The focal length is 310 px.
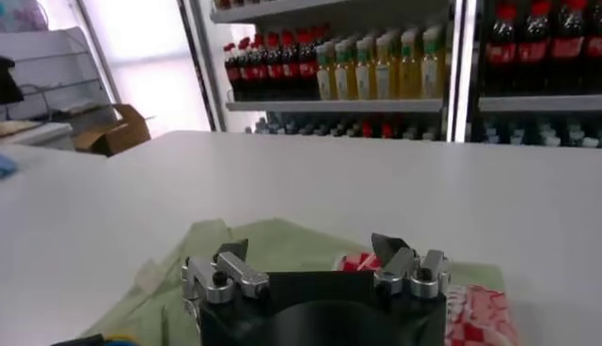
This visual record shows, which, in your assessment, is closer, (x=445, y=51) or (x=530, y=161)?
(x=530, y=161)

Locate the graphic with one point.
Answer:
(481, 315)

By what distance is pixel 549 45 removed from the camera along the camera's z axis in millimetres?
817

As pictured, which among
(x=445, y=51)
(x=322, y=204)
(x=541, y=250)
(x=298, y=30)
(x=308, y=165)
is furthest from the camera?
(x=298, y=30)

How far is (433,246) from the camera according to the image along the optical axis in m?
0.322

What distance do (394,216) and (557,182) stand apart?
0.681 ft

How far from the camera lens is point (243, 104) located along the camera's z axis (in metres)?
1.335

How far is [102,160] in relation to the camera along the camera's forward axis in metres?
0.707

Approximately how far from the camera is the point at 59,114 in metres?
2.625

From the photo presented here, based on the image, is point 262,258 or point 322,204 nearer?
point 262,258

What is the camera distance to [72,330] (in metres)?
0.291

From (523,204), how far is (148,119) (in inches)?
115.98

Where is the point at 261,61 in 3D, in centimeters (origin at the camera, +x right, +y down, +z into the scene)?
(-17.0, -45.2, 122.4)

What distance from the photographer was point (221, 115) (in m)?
2.287

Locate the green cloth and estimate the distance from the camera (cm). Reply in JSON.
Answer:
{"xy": [283, 243], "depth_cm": 36.1}

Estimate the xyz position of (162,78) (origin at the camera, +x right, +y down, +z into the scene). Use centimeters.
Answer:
(-112.8, -77.9, 246.1)

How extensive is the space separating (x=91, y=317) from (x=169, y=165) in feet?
1.172

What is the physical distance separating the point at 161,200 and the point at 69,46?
3117mm

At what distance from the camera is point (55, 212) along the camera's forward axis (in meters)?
0.513
